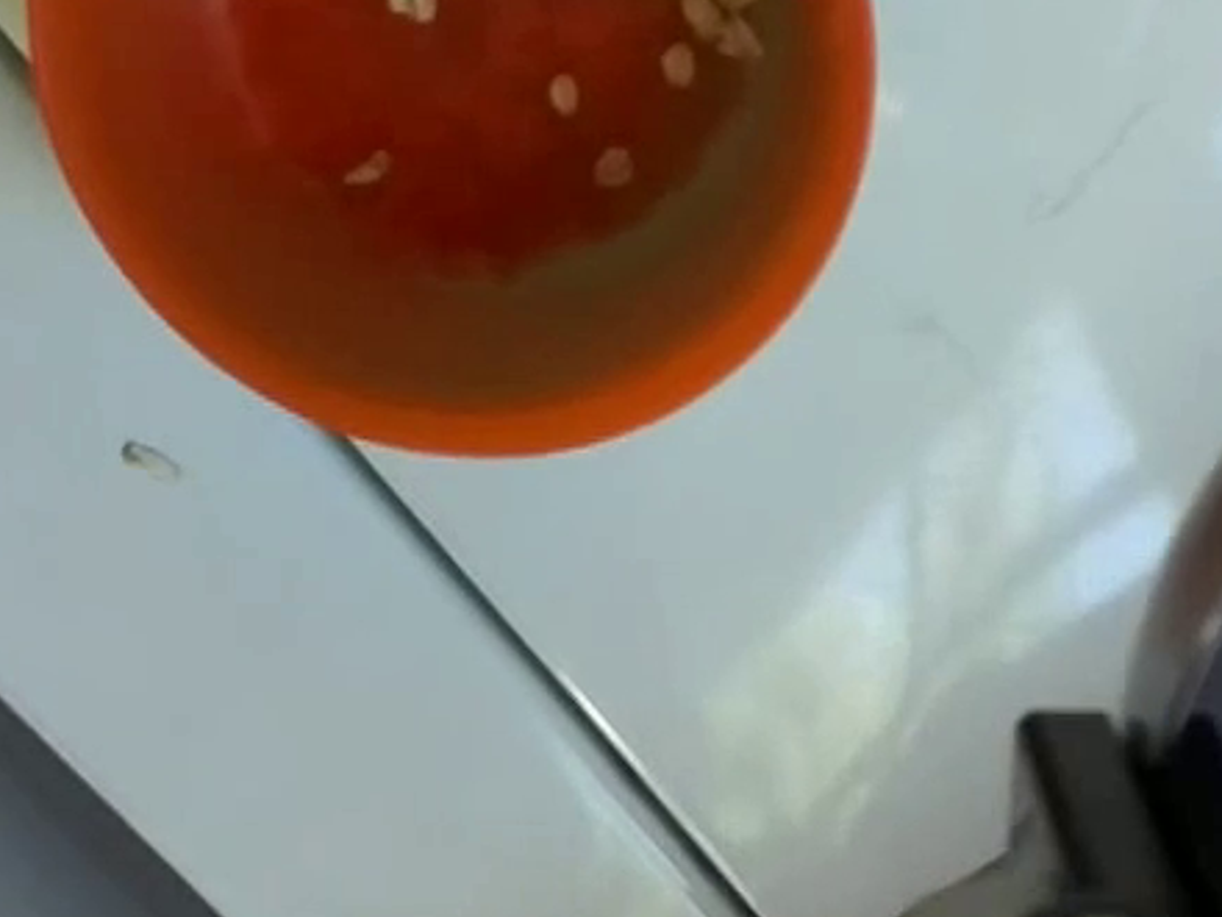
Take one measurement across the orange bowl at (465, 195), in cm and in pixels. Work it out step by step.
True size ≈ 11.9 cm
Opposite edges: (29, 41), (873, 41)
Size in pixels = 873 − 29 = 844 px
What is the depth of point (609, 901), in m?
0.430
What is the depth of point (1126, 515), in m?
0.400
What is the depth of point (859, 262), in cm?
36.9
